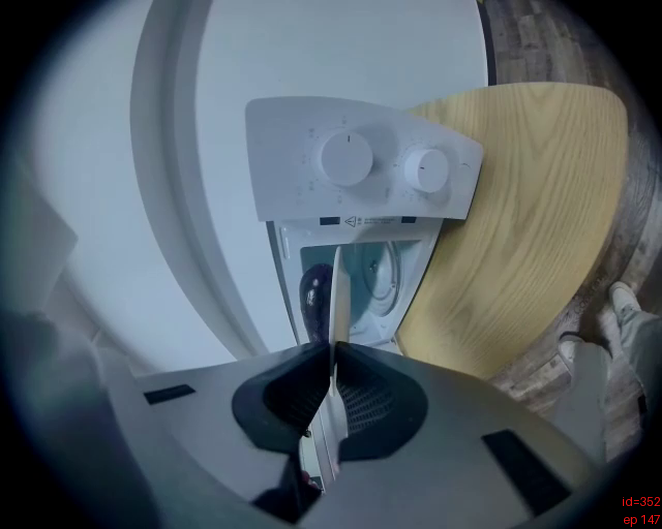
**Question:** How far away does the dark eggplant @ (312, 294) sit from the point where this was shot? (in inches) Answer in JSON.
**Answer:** {"value_in": 5.0}

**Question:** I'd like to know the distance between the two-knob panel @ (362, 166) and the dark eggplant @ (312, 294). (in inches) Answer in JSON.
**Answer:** {"value_in": 4.2}

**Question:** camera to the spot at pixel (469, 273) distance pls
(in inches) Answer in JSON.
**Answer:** {"value_in": 7.2}

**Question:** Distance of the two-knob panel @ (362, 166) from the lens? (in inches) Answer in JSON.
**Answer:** {"value_in": 4.0}

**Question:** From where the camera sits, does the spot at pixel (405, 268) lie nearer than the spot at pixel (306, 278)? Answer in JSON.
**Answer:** {"value": false}

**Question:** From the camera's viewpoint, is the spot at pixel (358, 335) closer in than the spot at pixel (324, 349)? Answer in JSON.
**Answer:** {"value": false}

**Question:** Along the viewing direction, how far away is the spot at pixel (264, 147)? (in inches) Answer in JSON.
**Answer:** {"value_in": 3.5}

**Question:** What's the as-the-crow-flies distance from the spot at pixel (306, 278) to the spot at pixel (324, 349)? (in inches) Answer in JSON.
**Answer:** {"value_in": 2.3}

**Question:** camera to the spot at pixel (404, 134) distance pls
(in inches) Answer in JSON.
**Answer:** {"value_in": 3.9}

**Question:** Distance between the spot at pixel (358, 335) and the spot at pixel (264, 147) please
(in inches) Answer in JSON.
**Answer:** {"value_in": 16.5}

